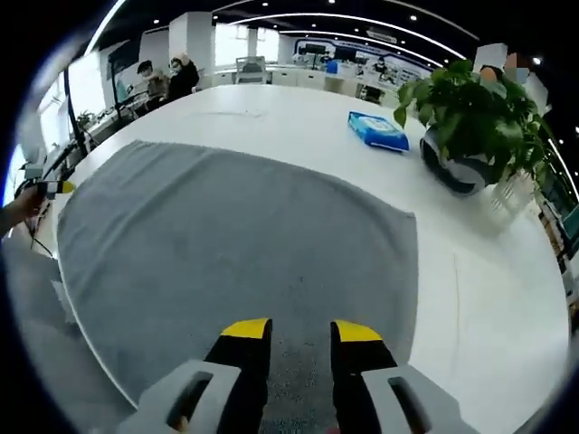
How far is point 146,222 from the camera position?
0.187 metres

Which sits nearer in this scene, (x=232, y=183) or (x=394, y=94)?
(x=232, y=183)

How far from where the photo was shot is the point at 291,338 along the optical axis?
0.428 ft

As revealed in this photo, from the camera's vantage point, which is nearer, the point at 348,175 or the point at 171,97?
the point at 348,175

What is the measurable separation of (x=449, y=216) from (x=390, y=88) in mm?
2701

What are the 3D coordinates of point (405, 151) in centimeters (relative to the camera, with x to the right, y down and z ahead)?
(25.5, -19.0, 37.3)

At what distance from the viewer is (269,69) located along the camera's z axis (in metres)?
1.970

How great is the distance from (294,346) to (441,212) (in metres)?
0.291

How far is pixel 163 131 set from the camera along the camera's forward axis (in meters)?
0.385

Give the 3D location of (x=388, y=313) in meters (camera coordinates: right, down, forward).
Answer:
(0.081, 0.074, 0.147)

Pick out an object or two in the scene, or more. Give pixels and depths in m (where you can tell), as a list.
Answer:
- potted plant (470, 99)
- blue packet (379, 129): 0.349 m

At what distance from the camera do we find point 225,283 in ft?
0.507

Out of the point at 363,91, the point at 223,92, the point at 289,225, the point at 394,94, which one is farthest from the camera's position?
the point at 363,91

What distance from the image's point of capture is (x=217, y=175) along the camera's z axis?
0.250 m

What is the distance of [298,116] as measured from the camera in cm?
44.1

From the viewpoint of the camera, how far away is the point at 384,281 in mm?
167

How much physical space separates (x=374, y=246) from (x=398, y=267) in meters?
0.034

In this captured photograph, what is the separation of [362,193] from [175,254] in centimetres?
23.5
